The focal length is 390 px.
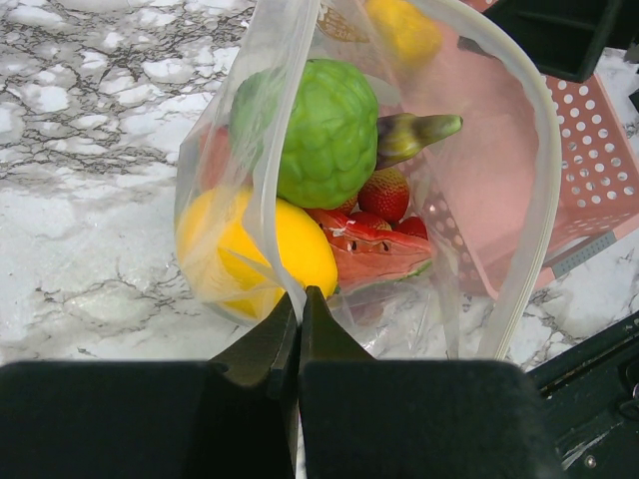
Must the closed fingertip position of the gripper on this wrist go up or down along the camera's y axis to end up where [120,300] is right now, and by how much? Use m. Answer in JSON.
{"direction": "down", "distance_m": 0.024}

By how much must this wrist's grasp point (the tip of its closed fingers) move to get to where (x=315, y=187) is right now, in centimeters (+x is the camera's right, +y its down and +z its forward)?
(0.3, -4.5, 2.8)

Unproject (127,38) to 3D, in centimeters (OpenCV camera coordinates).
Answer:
(-16.2, -17.1, 32.0)

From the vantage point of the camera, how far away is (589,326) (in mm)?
420

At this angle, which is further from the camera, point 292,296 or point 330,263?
point 330,263

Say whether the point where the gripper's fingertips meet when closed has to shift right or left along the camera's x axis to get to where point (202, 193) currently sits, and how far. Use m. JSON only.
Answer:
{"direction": "left", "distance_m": 0.052}

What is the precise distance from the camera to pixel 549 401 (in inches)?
15.42

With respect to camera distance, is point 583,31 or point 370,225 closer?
point 583,31

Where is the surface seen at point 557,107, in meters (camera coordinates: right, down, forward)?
(0.239, -0.140, 0.394)

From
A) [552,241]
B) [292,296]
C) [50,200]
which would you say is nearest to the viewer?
[292,296]

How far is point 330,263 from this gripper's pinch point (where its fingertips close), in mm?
48

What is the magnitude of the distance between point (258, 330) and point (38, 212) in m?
0.27

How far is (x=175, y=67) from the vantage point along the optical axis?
32.9cm

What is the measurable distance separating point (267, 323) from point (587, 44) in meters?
0.21

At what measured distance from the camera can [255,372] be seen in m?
0.07

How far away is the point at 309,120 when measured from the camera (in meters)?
0.16

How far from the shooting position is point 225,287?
0.18m

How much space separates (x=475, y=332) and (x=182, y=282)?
0.871ft

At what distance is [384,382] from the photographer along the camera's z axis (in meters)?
0.03

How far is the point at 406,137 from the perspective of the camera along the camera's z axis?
0.677 ft

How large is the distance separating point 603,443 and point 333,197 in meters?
0.42

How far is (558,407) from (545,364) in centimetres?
4.5

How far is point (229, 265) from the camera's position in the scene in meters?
0.18

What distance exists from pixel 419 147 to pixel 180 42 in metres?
0.25

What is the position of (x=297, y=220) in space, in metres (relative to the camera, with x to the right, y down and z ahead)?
(-0.012, -0.012, 0.188)

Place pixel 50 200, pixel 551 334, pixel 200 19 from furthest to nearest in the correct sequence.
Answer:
pixel 551 334, pixel 200 19, pixel 50 200

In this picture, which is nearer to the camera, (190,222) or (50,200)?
(190,222)
